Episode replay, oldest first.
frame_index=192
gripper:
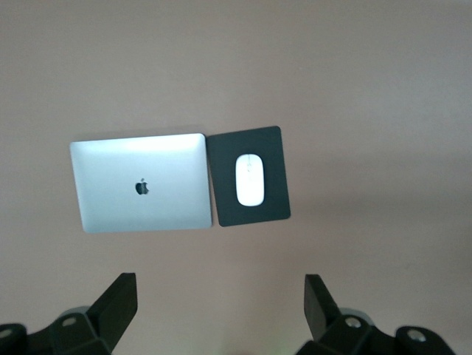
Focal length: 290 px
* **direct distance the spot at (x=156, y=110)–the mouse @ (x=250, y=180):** 10 inches
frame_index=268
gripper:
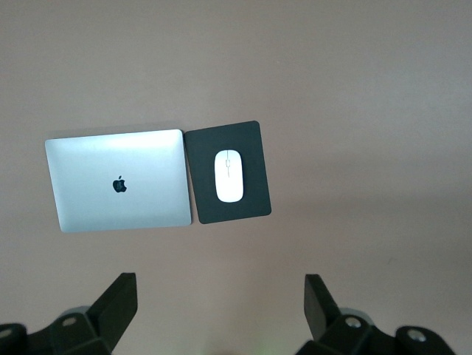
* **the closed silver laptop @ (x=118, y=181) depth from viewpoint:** 25 inches
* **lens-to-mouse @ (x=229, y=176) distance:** 24 inches
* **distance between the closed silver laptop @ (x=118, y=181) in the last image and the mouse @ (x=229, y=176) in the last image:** 10 inches
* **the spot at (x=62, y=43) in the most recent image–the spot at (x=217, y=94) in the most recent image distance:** 13 inches
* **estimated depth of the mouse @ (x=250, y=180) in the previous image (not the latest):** 24 inches
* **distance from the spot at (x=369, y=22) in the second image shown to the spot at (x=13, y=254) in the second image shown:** 37 inches
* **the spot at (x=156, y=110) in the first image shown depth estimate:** 25 inches
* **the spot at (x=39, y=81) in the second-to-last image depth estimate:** 25 inches
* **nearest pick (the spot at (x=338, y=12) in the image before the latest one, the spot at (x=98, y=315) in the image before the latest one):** the spot at (x=98, y=315) in the image before the latest one
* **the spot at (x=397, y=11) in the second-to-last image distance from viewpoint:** 22 inches
